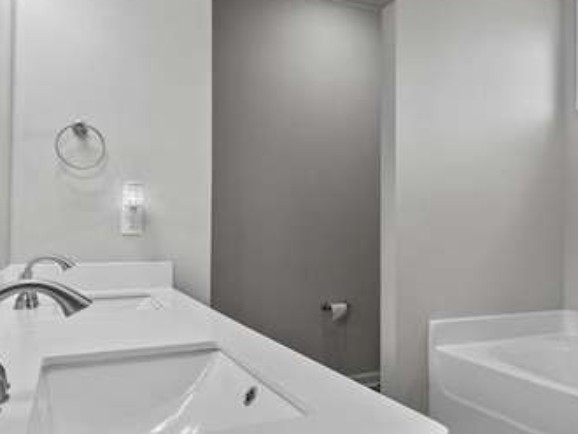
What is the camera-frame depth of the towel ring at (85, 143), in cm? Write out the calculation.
Opposite edges: (53, 146), (107, 146)
Actual size parallel to the image plane ≈ 19.9 cm
Size in pixels = 107 - 53 = 54 px
Focal length ≈ 480 px
Depth = focal length × actual size / size in pixels = 480 × 19.9 / 54 = 176.9 cm
